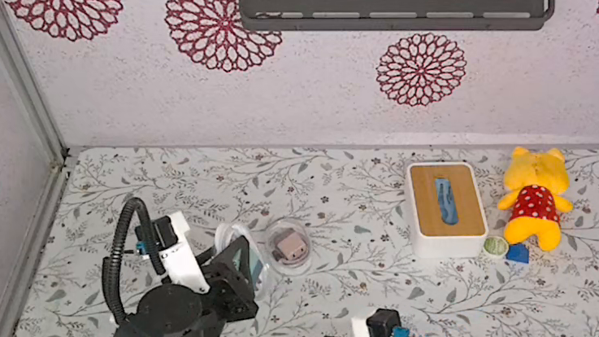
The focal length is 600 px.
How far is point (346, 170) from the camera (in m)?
1.208
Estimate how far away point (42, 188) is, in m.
1.242
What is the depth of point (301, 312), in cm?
100.2
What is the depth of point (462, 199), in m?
1.082
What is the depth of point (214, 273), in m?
0.642
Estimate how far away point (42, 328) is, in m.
0.987
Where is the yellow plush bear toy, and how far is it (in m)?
(536, 181), 1.090 m
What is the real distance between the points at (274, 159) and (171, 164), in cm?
20.7
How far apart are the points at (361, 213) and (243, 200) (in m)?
0.226
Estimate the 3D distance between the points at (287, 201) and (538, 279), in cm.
47.3
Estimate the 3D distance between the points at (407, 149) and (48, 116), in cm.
72.8
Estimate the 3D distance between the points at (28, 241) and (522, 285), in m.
0.916
